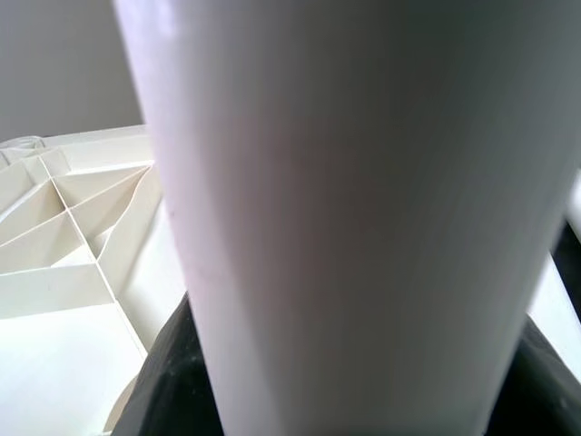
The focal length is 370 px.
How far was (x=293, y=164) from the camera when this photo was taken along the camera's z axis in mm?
45

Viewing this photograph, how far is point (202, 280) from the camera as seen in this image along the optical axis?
0.057m

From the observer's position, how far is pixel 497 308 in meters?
0.057

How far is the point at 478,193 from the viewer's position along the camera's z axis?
0.153ft

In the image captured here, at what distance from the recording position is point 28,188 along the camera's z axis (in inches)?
11.54

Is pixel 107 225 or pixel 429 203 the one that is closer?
pixel 429 203

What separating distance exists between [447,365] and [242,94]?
51mm

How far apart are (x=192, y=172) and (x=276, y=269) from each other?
0.69 inches

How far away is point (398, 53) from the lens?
0.130 feet

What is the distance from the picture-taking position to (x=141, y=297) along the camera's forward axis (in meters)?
0.200

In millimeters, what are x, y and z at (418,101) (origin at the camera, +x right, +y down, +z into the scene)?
(15, -13, 41)

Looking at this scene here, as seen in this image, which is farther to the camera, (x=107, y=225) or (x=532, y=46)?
(x=107, y=225)

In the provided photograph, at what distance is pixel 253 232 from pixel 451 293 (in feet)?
0.097

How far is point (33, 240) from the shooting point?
23.2 cm

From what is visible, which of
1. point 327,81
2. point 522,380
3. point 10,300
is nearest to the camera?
point 327,81

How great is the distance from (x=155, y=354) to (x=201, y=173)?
0.036 meters

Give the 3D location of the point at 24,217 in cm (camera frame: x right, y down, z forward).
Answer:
(-18.3, 0.3, 25.1)

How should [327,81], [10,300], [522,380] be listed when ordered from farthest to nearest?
1. [10,300]
2. [522,380]
3. [327,81]

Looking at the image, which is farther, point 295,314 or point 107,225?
point 107,225

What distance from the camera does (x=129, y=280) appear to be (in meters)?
0.214

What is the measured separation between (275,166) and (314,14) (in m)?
0.017

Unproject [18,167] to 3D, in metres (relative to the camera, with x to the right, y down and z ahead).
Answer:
(-0.233, -0.040, 0.314)
